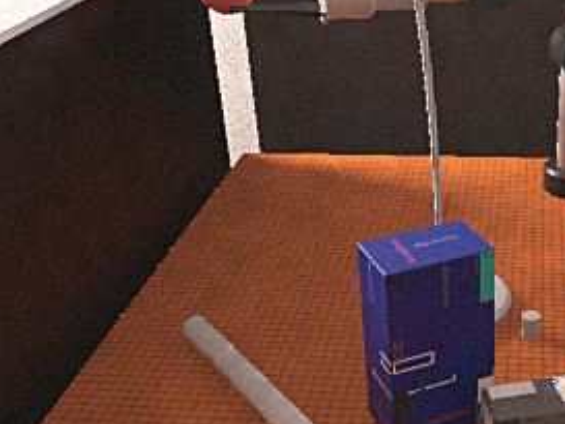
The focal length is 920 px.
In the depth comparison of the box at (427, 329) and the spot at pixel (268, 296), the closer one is the box at (427, 329).
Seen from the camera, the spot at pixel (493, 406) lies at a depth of 723 millimeters.
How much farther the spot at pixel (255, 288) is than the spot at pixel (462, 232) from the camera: 296 millimeters.
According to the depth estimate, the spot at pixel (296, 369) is 873 millimeters from the camera.
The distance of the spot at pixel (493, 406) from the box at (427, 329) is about 89 millimeters.
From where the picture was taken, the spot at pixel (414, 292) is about 691 millimeters away.
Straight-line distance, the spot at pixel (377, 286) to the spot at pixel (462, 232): 87 millimeters.
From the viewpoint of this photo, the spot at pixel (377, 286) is 700 millimeters away.
